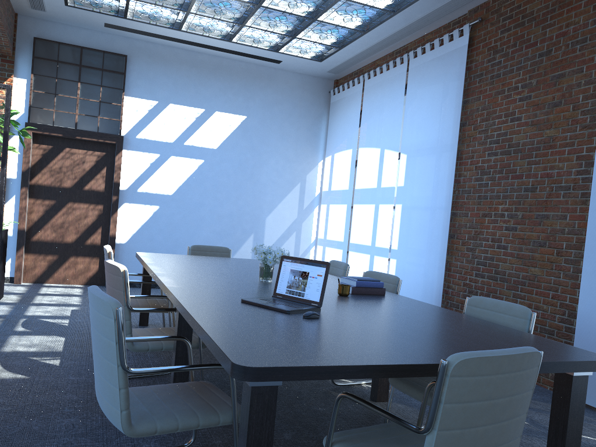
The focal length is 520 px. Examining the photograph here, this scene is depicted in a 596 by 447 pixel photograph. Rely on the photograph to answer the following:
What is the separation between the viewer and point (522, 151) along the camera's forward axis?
5.19m

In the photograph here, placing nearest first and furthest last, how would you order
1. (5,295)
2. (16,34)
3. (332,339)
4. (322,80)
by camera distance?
(332,339) → (5,295) → (16,34) → (322,80)

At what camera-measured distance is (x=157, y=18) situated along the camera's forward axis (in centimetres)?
734

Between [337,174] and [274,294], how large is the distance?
19.8ft

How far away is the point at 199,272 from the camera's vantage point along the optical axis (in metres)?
4.35

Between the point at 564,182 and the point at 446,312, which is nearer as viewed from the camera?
the point at 446,312

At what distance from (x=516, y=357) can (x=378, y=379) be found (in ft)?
7.26

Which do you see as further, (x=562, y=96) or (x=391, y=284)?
(x=562, y=96)

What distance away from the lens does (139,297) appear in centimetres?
392

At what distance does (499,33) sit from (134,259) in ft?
20.4

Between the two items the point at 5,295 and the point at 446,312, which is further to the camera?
the point at 5,295

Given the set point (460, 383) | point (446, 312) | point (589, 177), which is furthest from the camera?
point (589, 177)

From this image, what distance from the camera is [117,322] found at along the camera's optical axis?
80.6 inches

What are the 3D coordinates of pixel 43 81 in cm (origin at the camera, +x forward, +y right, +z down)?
(778, -383, -246)

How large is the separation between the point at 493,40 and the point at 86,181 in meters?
6.18

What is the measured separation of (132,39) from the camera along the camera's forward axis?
8243 mm

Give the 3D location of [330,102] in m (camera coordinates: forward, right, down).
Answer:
(9.57, 0.60, -2.62)

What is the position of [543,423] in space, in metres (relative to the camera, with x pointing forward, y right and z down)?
(3.79, 1.81, 1.32)

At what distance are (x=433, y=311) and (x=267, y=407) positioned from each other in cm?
181

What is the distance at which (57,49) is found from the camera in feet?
25.7

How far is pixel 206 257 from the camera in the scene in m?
5.98

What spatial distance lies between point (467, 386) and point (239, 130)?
308 inches

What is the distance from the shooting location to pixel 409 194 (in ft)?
22.5
